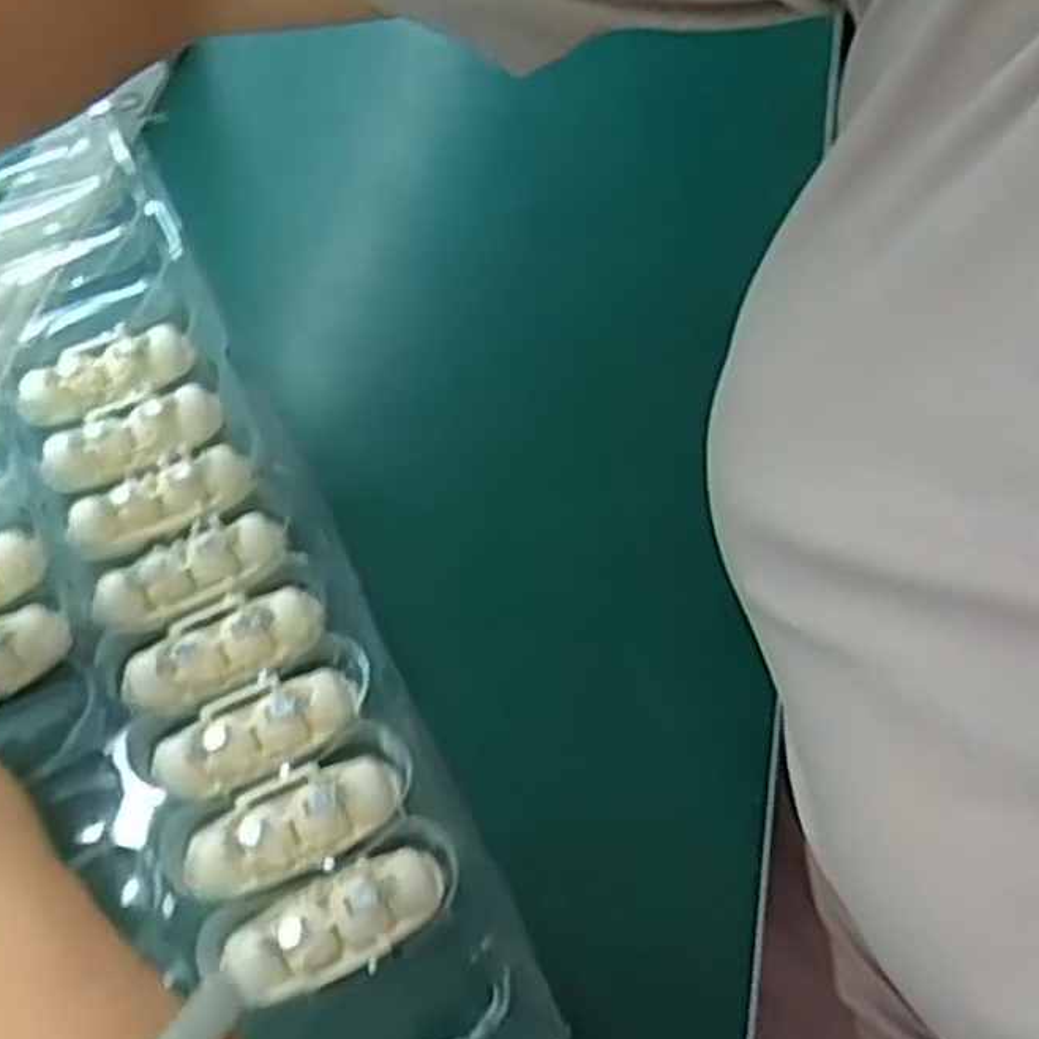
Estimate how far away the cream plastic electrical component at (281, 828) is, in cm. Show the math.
Opposite edges: (184, 884), (402, 780)
True span: about 7.1 cm
Span in pixels = sqrt((402 - 184)^2 + (884 - 780)^2) = 242 px
Focal length: about 1110 px
Distance from the camera = focal length * true span / span in pixels = 1110 * 7.1 / 242 = 32.6 cm
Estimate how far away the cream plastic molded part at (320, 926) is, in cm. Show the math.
Opposite edges: (229, 981), (444, 868)
True span: about 6.8 cm
Span in pixels = sqrt((444 - 229)^2 + (981 - 868)^2) = 243 px
Distance from the camera = focal length * true span / span in pixels = 1110 * 6.8 / 243 = 31.1 cm
